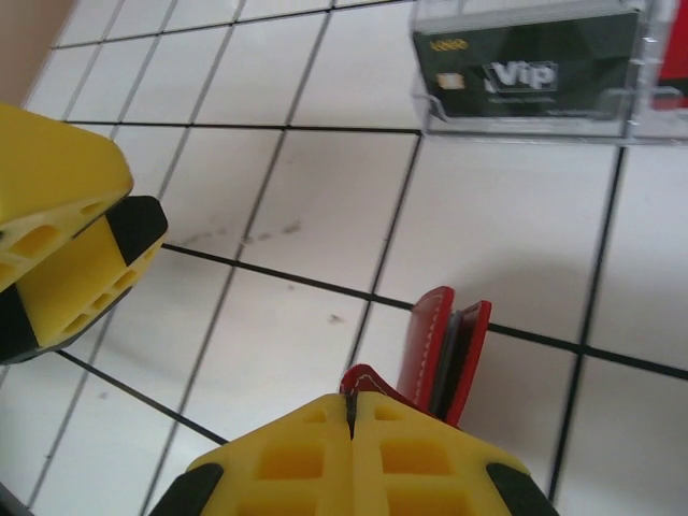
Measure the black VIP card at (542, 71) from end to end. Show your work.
Real size ≈ 8.8 cm
Edges: (425, 84), (629, 63)
Apparent size = √((629 - 425)² + (84 - 63)²) = 205 px
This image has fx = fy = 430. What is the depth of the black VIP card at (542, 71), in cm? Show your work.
Distance = focal length × real size / apparent size = 430 × 8.8 / 205 = 18.5 cm
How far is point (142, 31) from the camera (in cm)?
42.4
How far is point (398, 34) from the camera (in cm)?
27.3
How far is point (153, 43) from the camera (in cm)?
40.8
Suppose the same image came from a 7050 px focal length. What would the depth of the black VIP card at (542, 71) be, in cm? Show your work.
Distance = focal length × real size / apparent size = 7050 × 8.8 / 205 = 302.6 cm
